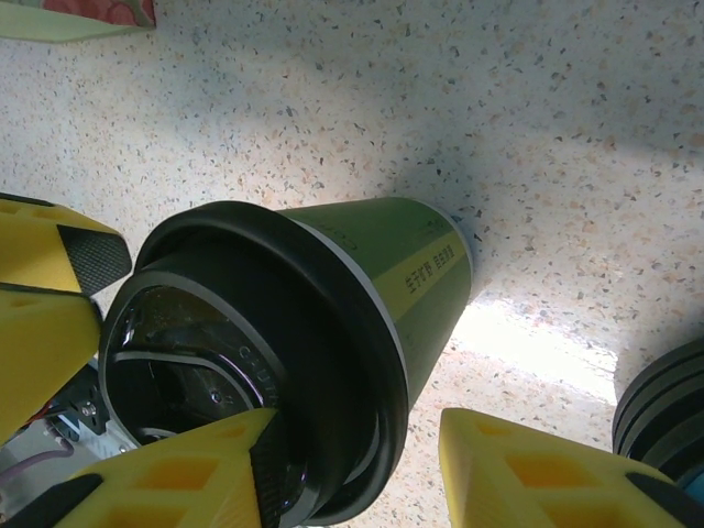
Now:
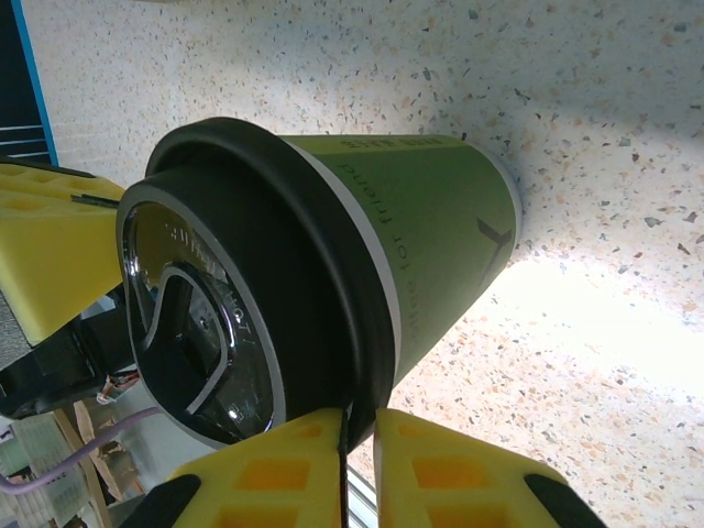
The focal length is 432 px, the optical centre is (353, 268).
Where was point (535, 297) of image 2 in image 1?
hidden
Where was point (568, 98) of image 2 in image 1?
[390, 129]
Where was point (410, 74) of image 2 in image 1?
[276, 111]
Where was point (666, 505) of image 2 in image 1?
hidden
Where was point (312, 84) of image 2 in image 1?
[197, 119]
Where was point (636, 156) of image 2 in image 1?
[439, 171]
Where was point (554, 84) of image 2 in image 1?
[380, 119]
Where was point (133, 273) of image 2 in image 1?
moved
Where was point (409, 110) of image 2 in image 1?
[278, 140]
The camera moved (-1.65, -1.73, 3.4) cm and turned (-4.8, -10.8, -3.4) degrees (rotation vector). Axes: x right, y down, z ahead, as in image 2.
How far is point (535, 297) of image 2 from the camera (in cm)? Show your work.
In image 1: hidden, so can't triangulate
Depth by eye ≈ 17.0 cm
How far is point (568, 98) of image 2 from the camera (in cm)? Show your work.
In image 1: (390, 129)
Lens distortion: small
With the camera's turn undone = (390, 129) rotated by (4.8, 10.8, 3.4) degrees = (487, 87)
Parallax in x = 487 - 568 = -81 px
Pixels from centre = 487 - 353 = 134 px
Depth = (focal length × move right - pixels from centre × move ahead) / parallax = (432 × (-1.65) - 134 × 3.4) / (-81) = (-712.8 - 455.6) / (-81) = -1168.4 / (-81) = 14.4 cm
